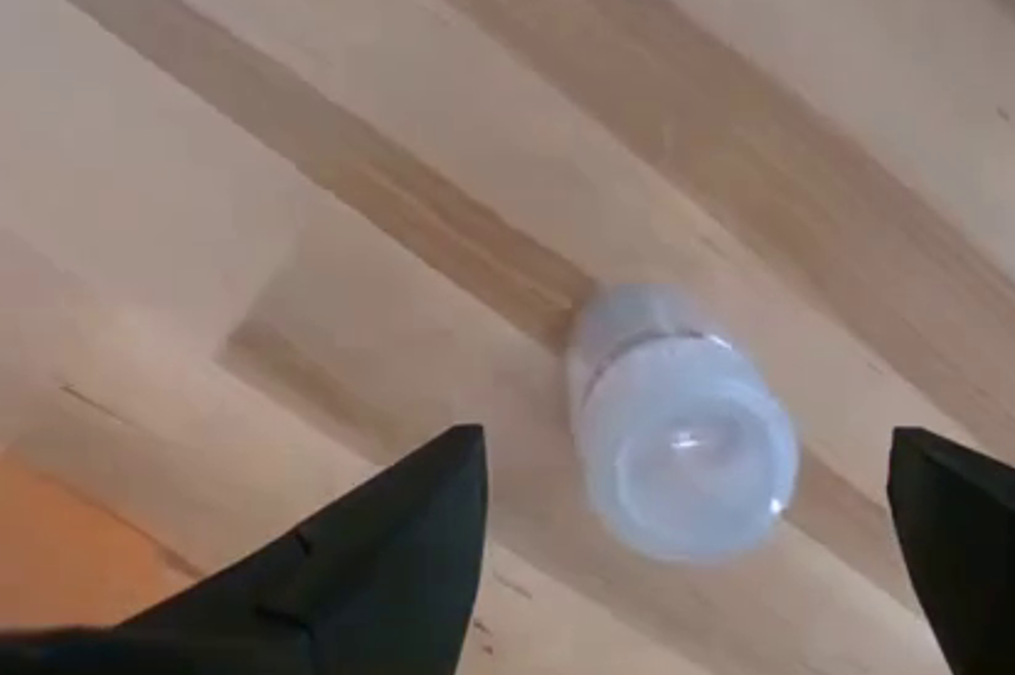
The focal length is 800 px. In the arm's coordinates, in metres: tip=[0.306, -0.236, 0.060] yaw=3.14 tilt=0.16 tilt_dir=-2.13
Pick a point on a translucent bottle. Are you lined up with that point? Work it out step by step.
Translucent bottle: at (686, 437)
Where the gripper would land: (690, 430)
Error right in the picture ≈ -0.001 m
Error up in the picture ≈ -0.002 m
Picture right, in the arm's axes = (cos(yaw), sin(yaw)) = (cos(3.14), sin(3.14)) = (-1.000, 0.002)
Picture up, in the arm's axes = (-sin(yaw), cos(yaw)) = (-0.002, -1.000)
Move = error right × picture right + error up × picture up = -0.001 × (-1.000, 0.002) + (-0.002) × (-0.002, -1.000) = (0.001, 0.002) m
Target = tip + move = (0.306, -0.236) + (0.001, 0.002) = (0.307, -0.234) m
Distance to move = √(0.001² + 0.002²) = 0.002 m
Lined up (within 0.02 m)? 0.002 < 0.02, so yes
